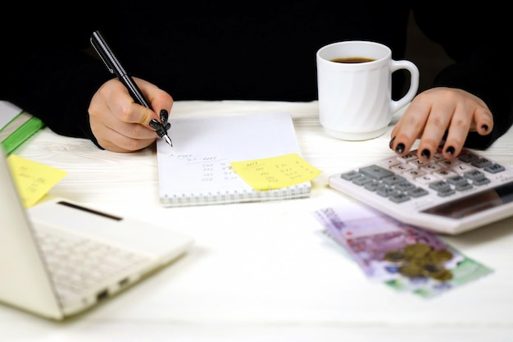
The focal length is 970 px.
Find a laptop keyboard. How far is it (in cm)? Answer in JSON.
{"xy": [83, 261], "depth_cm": 76.6}
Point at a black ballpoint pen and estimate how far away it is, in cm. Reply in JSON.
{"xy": [125, 79], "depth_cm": 97.5}
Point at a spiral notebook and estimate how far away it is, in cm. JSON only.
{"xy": [215, 154], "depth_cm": 95.4}
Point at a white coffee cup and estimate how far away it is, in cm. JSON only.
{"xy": [359, 88], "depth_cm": 95.6}
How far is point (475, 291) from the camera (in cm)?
74.6
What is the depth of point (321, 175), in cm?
91.6
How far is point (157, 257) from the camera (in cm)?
77.4
